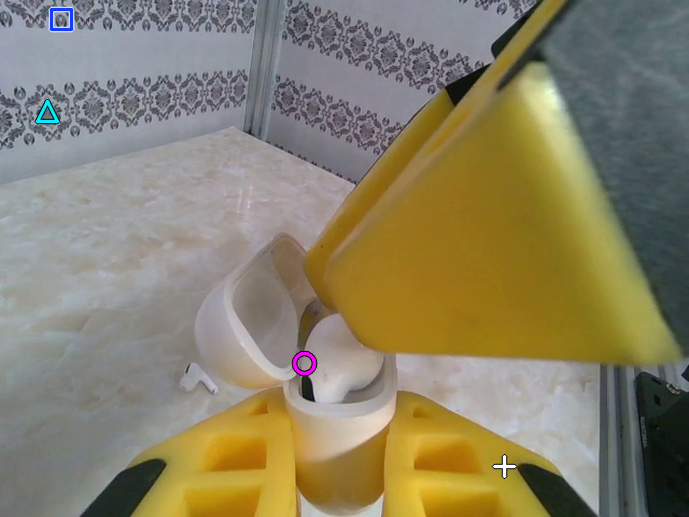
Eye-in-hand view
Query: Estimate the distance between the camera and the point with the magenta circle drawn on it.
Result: 79 millimetres
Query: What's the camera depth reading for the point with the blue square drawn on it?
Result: 496 millimetres
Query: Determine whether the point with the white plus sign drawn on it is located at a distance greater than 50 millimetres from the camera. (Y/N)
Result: Y
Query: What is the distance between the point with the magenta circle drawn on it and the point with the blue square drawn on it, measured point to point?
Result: 609 millimetres
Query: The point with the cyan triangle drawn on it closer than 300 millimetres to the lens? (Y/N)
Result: N
